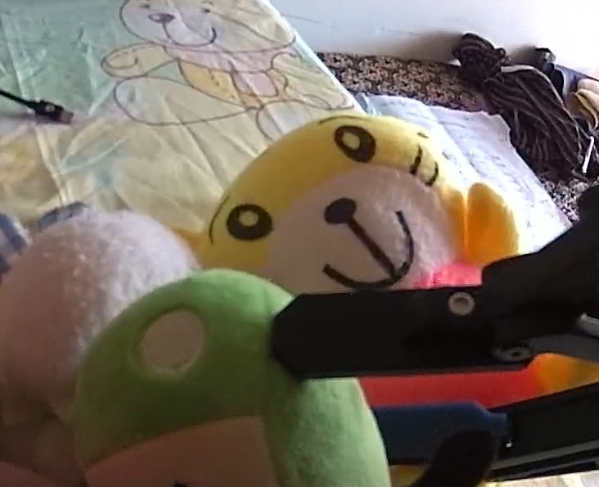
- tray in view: No.
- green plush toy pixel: 259,463
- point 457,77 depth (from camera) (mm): 837
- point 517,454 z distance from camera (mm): 163
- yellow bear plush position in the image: 350,217
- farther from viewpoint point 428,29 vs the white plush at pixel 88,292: point 428,29
